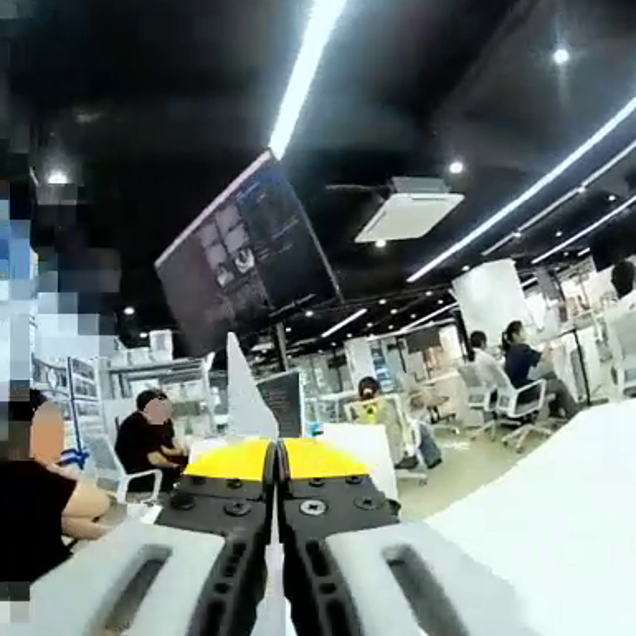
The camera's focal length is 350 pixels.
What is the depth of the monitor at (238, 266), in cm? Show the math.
Real size: about 34.0 cm
Edges: (211, 203), (264, 324)
Size in pixels = sqrt((264 - 211)^2 + (324 - 203)^2) = 132 px
Depth = focal length * real size / size in pixels = 350 * 34.0 / 132 = 90.2 cm
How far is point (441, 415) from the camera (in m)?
4.167
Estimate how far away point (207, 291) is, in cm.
94.6
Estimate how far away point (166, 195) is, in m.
2.862
